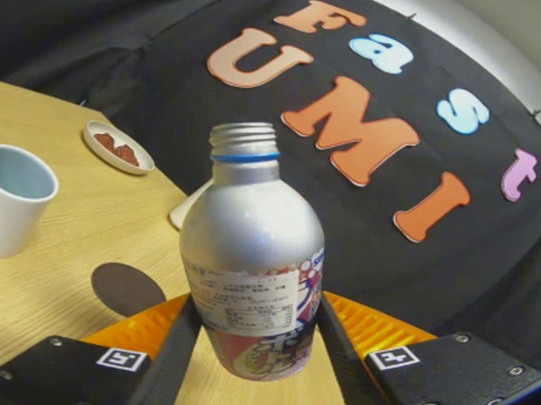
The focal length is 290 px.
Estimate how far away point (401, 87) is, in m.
0.816
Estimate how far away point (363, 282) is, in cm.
85.9
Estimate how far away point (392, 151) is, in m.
0.830
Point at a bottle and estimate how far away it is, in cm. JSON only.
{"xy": [252, 255], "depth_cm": 10.0}
